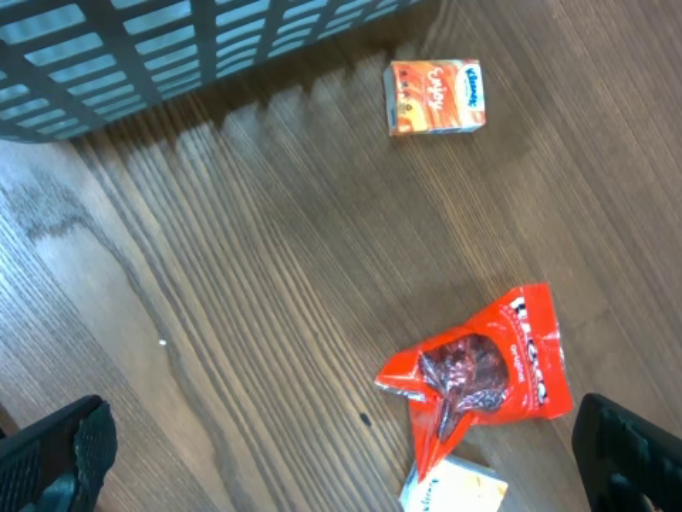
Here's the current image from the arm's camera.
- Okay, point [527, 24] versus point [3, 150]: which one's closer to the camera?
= point [3, 150]
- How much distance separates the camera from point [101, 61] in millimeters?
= 194
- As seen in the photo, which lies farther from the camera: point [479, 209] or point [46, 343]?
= point [479, 209]
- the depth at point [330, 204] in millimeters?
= 362
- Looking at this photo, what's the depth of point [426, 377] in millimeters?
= 337
